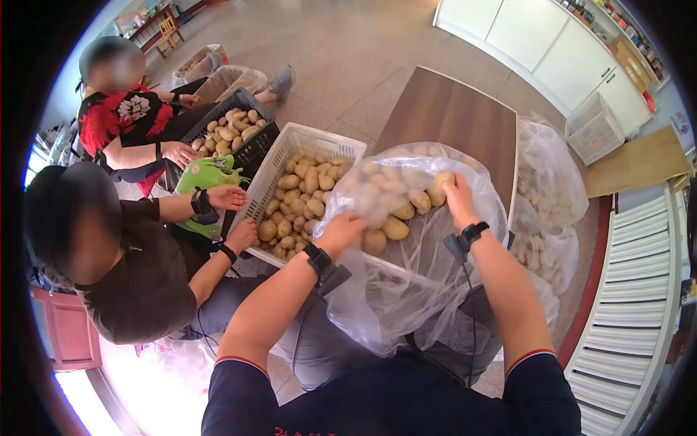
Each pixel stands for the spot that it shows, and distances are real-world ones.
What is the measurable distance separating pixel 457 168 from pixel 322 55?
56.25 inches

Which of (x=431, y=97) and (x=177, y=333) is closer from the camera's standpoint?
(x=177, y=333)

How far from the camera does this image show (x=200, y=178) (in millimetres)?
522

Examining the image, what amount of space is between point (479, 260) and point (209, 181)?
0.727 meters

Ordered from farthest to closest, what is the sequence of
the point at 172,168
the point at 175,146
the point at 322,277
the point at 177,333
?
the point at 172,168, the point at 175,146, the point at 177,333, the point at 322,277

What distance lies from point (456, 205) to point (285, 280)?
0.371 metres

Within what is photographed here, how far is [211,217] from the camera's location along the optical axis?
20.18 inches

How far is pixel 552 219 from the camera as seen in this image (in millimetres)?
831

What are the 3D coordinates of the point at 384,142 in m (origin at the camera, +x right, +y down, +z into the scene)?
(0.067, -0.301, 0.738)

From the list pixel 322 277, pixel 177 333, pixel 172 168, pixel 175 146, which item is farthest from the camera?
pixel 172 168

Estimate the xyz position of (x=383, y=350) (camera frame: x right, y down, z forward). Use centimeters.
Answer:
(4.1, 26.6, 43.5)

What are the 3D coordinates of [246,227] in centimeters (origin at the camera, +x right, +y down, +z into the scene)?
(-35.5, -0.2, 60.5)

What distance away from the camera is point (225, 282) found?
1.625ft

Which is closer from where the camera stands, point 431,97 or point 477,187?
point 477,187

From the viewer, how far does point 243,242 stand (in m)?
0.594

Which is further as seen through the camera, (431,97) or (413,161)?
(431,97)

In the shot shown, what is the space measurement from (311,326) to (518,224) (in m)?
0.960

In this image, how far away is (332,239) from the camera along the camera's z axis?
41.0 cm

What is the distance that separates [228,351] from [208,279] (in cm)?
25.7

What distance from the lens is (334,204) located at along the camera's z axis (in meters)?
0.565

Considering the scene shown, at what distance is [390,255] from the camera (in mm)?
631

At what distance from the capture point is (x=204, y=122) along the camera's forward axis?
0.719 metres

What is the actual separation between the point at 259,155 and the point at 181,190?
37.8 centimetres
